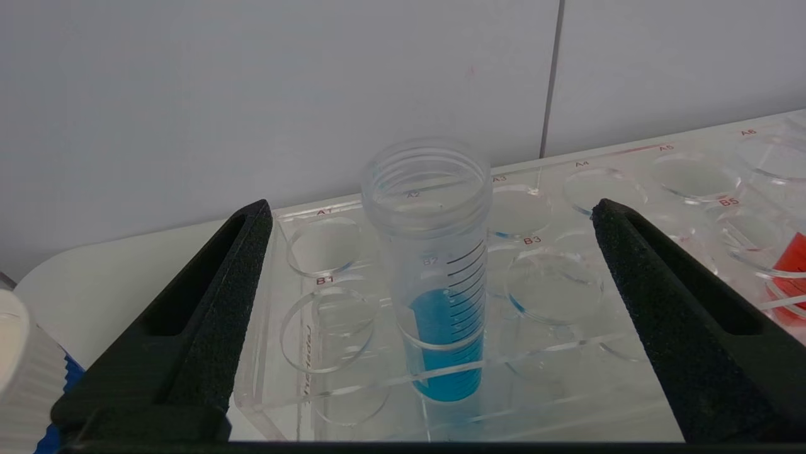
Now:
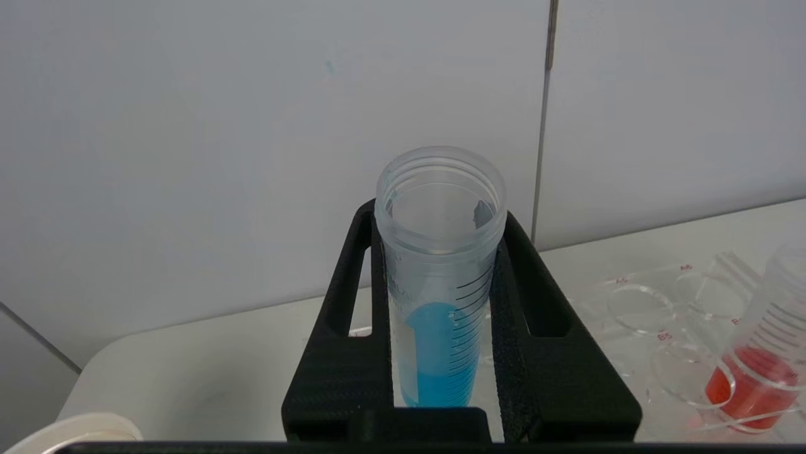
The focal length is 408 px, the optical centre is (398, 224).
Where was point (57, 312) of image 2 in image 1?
out of view
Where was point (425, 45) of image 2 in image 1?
out of view
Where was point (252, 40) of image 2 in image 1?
out of view
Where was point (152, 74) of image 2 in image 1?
out of view
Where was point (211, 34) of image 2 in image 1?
out of view
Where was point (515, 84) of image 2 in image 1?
out of view
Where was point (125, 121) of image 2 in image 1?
out of view
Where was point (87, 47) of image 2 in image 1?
out of view
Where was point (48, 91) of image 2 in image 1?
out of view
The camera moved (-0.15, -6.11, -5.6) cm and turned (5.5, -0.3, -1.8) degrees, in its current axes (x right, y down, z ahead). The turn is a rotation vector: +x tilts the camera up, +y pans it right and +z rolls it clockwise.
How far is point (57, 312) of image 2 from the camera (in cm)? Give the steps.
Same point in image 1: out of view, so can't triangulate
Estimated depth: about 32.5 cm
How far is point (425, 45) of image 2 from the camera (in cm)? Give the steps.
Same point in image 1: out of view, so can't triangulate
Estimated depth: about 23.9 cm
